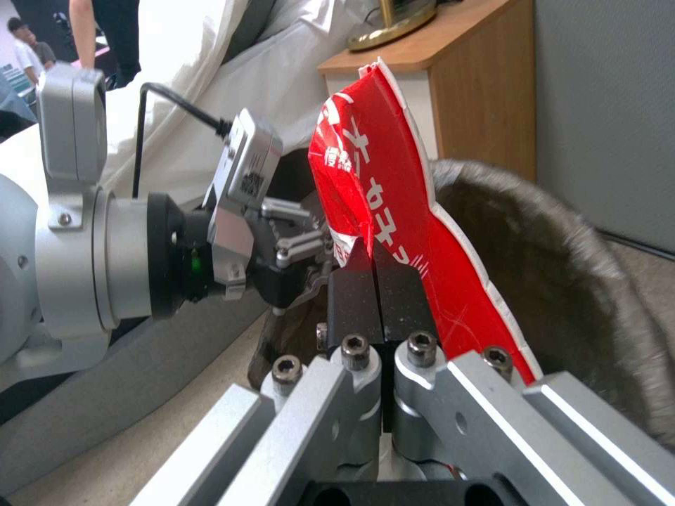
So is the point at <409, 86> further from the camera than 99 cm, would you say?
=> No.
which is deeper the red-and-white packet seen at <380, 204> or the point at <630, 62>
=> The point at <630, 62> sits farther back.
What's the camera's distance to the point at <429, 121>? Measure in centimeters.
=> Its depth is about 65.6 cm.
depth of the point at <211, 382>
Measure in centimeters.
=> Roughly 83.9 cm.
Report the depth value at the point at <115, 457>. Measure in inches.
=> The camera is 30.4 in from the point at <115, 457>.
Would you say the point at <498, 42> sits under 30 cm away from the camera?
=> No.
